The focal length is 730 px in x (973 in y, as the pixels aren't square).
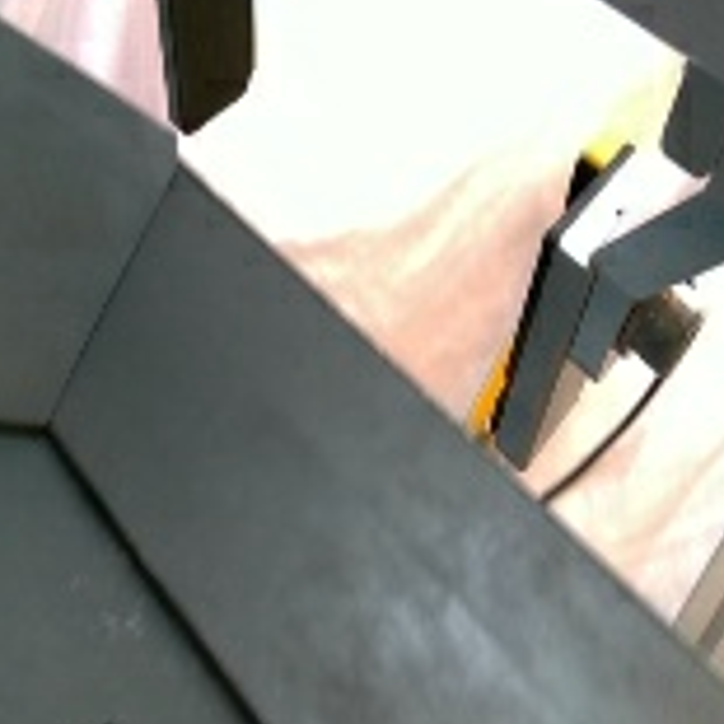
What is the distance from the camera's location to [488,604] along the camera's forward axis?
1.409 feet

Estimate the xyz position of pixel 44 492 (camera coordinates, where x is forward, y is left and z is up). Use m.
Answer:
(0.425, 0.192, -0.059)

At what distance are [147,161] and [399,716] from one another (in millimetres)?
382

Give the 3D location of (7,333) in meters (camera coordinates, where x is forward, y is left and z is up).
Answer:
(0.444, 0.224, 0.013)

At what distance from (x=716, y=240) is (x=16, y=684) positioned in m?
0.309

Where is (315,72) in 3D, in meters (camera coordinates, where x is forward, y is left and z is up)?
(0.673, 0.044, 0.199)

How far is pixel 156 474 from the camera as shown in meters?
0.455

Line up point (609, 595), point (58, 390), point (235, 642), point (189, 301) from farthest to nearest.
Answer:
point (189, 301) > point (58, 390) > point (609, 595) > point (235, 642)

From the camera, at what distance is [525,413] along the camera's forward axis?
0.127 metres

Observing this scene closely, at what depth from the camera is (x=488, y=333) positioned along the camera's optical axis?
597 mm

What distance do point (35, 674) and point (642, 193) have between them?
30.7 centimetres

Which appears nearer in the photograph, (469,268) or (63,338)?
(63,338)

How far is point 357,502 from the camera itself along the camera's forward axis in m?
0.457

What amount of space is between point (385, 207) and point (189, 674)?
339 mm

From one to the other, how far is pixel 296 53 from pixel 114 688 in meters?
0.481

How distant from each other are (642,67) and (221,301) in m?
0.338

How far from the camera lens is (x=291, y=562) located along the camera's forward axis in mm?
431

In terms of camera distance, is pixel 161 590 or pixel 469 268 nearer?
pixel 161 590

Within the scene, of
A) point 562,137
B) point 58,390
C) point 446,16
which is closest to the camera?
point 58,390

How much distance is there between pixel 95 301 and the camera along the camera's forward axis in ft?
1.692

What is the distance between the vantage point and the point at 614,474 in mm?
548

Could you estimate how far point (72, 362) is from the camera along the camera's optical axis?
0.490 metres

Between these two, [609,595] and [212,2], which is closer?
[212,2]
